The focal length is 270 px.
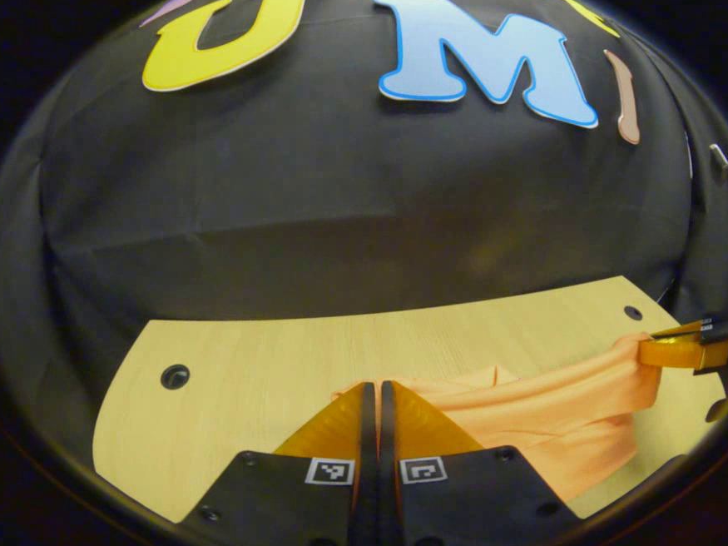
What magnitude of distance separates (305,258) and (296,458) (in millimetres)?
346

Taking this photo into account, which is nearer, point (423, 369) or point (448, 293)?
point (423, 369)

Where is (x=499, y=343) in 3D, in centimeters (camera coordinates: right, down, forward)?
(20.2, 12.1, 34.9)

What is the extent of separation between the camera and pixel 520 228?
0.385 metres

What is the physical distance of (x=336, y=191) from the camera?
342 mm

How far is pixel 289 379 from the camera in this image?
317mm

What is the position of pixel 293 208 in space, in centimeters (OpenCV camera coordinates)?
(-9.8, -10.1, 34.9)

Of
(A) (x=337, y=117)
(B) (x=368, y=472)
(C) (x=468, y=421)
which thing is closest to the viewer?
(B) (x=368, y=472)

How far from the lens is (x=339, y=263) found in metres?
0.398

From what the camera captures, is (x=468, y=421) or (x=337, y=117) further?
(x=337, y=117)

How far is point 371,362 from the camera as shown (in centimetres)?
34.2

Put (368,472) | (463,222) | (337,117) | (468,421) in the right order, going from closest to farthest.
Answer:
(368,472) → (468,421) → (337,117) → (463,222)

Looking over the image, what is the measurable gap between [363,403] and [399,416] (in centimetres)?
2.0

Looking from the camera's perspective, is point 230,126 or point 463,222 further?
point 463,222

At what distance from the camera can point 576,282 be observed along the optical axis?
0.458 metres

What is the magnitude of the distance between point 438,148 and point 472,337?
0.316 meters

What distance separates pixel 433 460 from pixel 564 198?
19.54 inches

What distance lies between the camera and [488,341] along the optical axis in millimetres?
356

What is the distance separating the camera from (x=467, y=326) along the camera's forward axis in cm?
39.5

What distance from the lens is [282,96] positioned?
26.7 cm

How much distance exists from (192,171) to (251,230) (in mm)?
143

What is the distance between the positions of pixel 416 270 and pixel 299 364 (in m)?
0.240

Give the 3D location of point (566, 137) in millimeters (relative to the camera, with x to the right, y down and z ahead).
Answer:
(339, -261, 294)
